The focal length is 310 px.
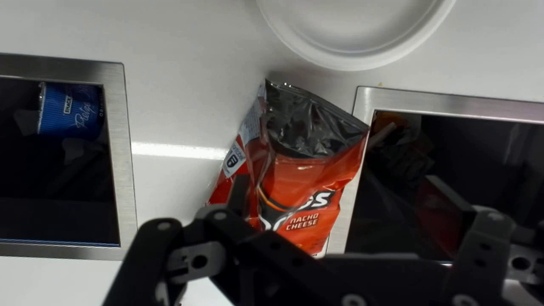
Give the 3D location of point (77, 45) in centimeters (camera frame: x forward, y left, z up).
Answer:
(23.4, 14.8, 8.2)

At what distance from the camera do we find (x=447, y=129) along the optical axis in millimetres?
585

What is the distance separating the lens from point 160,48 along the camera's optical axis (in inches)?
9.32

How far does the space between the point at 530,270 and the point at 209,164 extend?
221 millimetres

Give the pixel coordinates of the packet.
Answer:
(307,225)

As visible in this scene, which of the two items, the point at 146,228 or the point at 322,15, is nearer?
the point at 146,228

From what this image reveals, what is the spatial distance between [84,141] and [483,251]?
582 mm

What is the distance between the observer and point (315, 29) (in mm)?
233

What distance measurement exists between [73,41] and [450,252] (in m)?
0.28

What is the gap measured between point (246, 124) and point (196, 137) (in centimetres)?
4.9

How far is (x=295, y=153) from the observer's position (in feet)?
0.57

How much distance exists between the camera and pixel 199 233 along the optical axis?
113 millimetres

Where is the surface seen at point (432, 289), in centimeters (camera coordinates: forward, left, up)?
(8.3, -4.2, -3.6)

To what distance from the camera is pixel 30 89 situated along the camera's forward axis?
491mm

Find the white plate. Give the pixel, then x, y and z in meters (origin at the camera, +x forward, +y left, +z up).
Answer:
(357, 55), at (0.235, -0.062, 0.074)

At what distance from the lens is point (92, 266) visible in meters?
0.31

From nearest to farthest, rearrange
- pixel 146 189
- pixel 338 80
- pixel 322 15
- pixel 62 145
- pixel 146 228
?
pixel 146 228
pixel 322 15
pixel 338 80
pixel 146 189
pixel 62 145

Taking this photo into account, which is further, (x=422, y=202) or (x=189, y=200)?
(x=189, y=200)

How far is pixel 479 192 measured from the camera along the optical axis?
0.53 m
